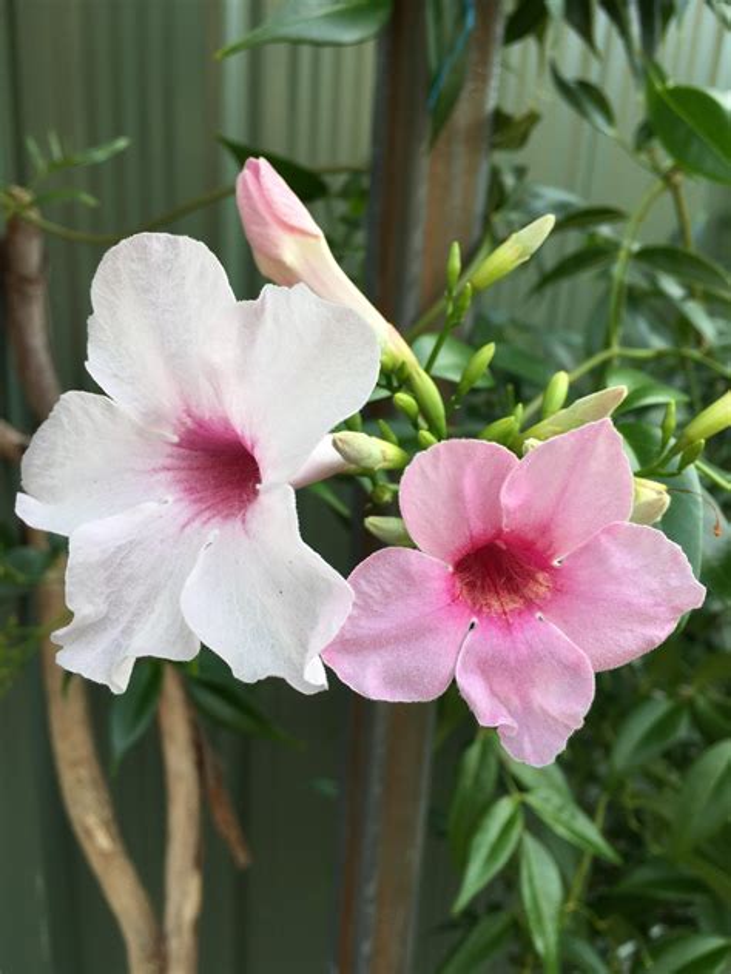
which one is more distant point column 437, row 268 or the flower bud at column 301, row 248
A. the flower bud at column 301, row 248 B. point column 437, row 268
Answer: B. point column 437, row 268
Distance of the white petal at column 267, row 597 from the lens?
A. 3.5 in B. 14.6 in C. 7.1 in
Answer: C. 7.1 in
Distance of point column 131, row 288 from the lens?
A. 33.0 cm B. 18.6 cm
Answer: B. 18.6 cm
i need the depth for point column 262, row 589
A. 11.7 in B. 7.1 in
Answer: B. 7.1 in
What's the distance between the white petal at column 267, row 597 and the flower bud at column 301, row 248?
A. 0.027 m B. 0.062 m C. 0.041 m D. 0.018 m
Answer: B. 0.062 m
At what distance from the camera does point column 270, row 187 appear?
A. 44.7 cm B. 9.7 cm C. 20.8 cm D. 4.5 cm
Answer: C. 20.8 cm
